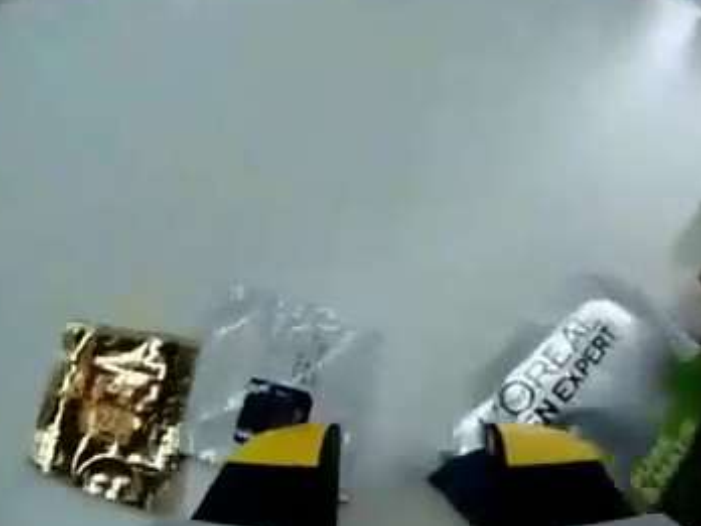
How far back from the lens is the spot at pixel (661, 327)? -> 141 millimetres
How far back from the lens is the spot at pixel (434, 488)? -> 115 millimetres
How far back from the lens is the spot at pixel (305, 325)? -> 149 millimetres
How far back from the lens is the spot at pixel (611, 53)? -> 296 millimetres
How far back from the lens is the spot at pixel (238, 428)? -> 128 millimetres
